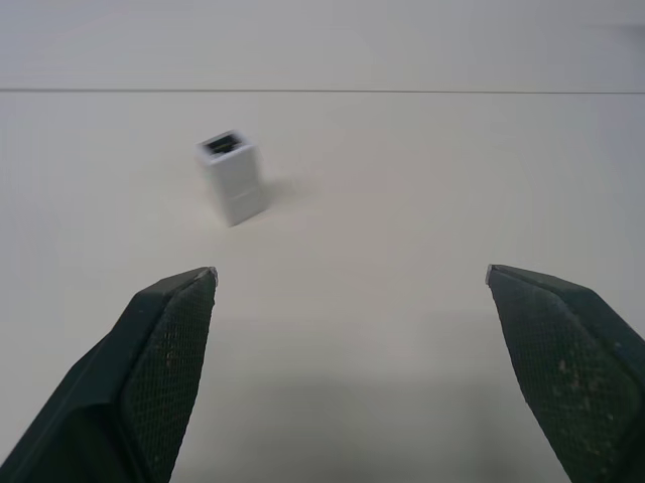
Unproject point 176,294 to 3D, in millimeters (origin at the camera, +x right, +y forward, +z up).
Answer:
(-28, 77, -10)

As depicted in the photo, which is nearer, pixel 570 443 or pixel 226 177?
pixel 570 443

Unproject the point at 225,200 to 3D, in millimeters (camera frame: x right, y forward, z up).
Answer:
(-37, 153, 16)

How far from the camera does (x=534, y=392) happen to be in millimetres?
79

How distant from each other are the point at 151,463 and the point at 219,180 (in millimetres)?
102

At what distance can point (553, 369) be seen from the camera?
0.238ft

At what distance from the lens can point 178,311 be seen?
0.08 metres

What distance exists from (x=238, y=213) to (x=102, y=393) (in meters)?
0.11

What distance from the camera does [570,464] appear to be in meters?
0.07

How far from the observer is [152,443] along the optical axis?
6.3cm

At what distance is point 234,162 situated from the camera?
0.14m

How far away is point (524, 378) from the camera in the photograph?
0.08 m

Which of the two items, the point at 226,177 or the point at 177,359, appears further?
the point at 226,177

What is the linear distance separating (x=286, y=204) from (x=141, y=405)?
121 mm

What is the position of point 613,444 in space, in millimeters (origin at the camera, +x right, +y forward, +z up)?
(45, 60, -31)

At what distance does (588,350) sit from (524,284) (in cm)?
2.3

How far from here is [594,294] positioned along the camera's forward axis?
0.07 metres

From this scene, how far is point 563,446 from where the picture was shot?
0.231ft

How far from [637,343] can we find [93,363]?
8.6cm

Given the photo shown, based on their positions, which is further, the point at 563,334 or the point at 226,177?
the point at 226,177

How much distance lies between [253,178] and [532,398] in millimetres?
117
